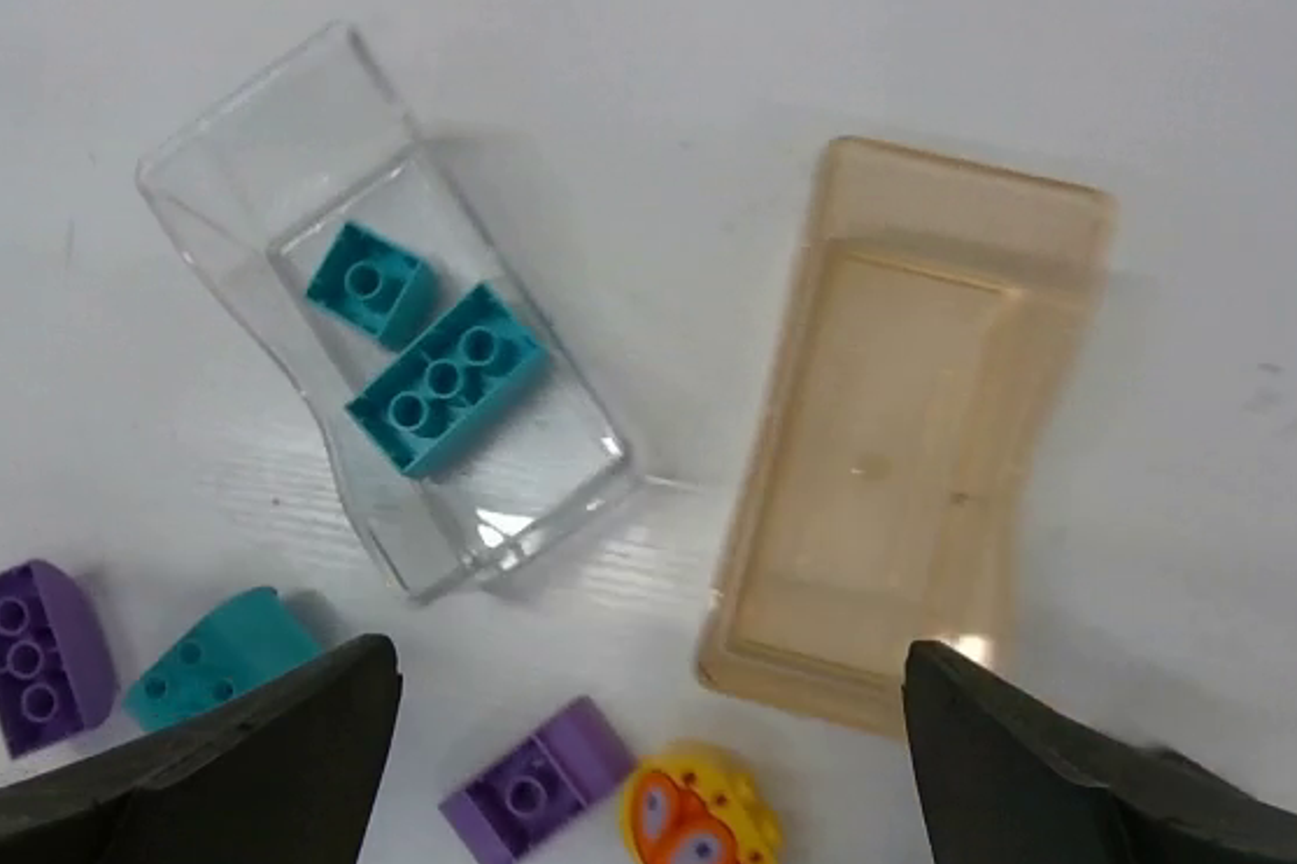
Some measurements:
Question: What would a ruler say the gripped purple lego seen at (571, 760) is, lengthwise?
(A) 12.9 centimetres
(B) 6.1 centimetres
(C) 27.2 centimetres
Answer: B

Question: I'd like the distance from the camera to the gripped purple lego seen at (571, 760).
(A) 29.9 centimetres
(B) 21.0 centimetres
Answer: A

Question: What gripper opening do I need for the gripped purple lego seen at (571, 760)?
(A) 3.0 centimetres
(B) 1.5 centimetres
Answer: A

